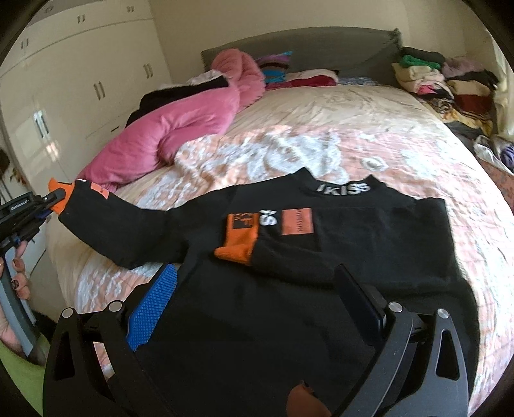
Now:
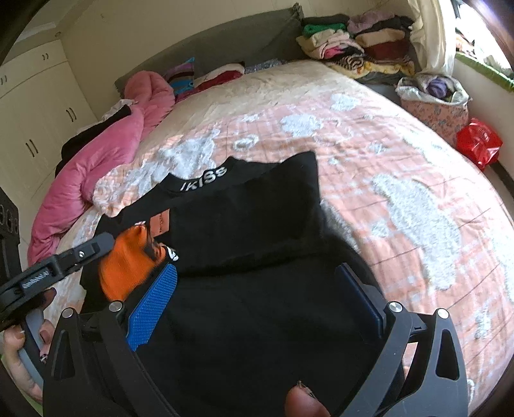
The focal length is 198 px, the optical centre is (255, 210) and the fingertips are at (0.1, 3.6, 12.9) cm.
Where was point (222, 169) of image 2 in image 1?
[364, 185]
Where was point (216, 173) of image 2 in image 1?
[360, 187]
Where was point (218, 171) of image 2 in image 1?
[361, 186]
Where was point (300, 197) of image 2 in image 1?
[443, 241]
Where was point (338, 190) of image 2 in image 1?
[457, 241]
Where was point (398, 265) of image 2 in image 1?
[485, 311]
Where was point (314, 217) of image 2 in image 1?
[453, 263]
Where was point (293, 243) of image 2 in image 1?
[441, 281]
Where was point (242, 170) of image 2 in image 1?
[385, 194]
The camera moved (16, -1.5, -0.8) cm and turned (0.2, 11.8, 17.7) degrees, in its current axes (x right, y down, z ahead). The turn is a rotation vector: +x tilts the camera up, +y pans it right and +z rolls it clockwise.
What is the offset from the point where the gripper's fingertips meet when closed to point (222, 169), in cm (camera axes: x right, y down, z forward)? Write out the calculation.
Match in image 1: (364, 185)
Lens distortion: too large to triangulate
Depth ≈ 34.1 cm
Right of the camera ≈ -5.8 cm
Down from the camera ≈ -7.3 cm
Offset = (right, down, depth) - fingertips = (-5.8, -7.3, 34.1) - (0.1, 3.6, 12.9) = (-5.9, -10.9, 21.2) cm
Is that point where the fingertips would close? no
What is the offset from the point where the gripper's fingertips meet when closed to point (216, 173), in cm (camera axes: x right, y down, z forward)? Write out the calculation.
Match in image 1: (360, 187)
Lens distortion: too large to triangulate
Depth ≈ 33.7 cm
Right of the camera ≈ -6.8 cm
Down from the camera ≈ -6.5 cm
Offset = (right, down, depth) - fingertips = (-6.8, -6.5, 33.7) - (0.1, 3.6, 12.9) = (-6.9, -10.1, 20.8) cm
Is that point where the fingertips would close? no
